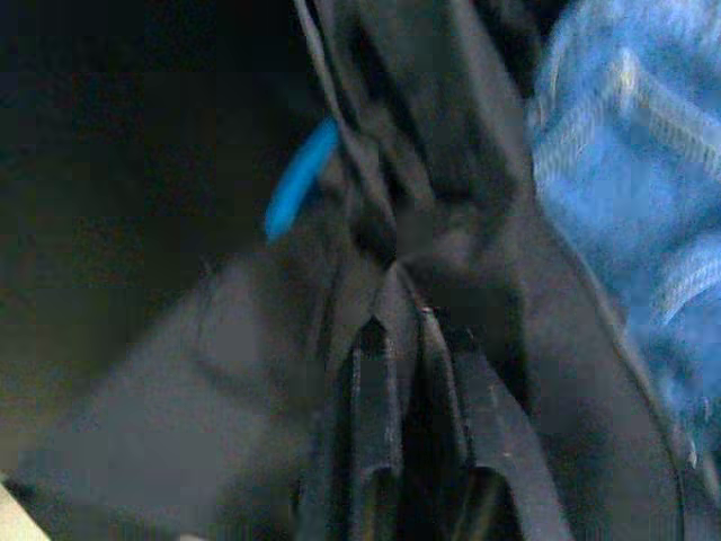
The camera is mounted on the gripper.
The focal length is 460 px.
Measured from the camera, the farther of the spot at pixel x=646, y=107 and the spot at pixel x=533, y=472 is the spot at pixel x=646, y=107.
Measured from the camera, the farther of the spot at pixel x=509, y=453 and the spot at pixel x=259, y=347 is the spot at pixel x=259, y=347.
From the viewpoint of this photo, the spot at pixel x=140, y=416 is 13.4 centimetres away.
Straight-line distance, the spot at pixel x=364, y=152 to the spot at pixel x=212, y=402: 9.4 centimetres.
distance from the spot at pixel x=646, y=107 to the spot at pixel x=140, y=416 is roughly 23.3 centimetres
